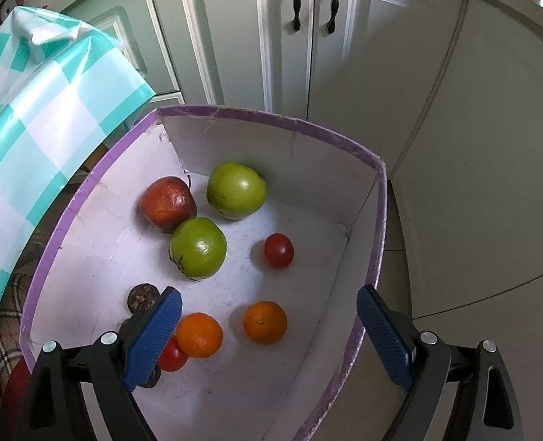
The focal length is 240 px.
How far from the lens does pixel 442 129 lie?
385mm

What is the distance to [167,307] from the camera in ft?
0.310

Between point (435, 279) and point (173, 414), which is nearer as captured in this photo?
point (173, 414)

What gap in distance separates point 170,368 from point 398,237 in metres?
0.635

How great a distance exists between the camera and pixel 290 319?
8.54 inches

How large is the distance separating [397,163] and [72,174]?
713 mm

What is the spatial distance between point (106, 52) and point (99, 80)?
3.0 cm

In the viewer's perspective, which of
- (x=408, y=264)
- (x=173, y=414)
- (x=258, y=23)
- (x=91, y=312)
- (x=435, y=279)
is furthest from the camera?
(x=408, y=264)

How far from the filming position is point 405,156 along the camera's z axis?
0.565m

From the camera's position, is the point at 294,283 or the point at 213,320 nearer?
the point at 213,320

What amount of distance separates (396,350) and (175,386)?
0.221m

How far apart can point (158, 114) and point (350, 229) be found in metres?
0.247

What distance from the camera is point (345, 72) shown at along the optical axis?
1.322 ft

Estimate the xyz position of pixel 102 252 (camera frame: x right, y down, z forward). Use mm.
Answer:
(-188, 34, 215)

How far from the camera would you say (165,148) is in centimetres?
25.5

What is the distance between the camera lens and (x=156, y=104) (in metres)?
0.460

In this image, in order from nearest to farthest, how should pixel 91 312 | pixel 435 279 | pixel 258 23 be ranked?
pixel 91 312
pixel 258 23
pixel 435 279

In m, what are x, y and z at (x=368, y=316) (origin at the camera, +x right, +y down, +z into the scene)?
(0.043, 0.042, 0.094)

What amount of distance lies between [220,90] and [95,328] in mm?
491

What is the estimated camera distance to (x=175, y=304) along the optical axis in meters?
0.103

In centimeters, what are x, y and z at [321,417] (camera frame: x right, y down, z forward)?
(2.7, 10.3, 9.1)

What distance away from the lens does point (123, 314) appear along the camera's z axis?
217mm

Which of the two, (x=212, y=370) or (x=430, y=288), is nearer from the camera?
(x=212, y=370)
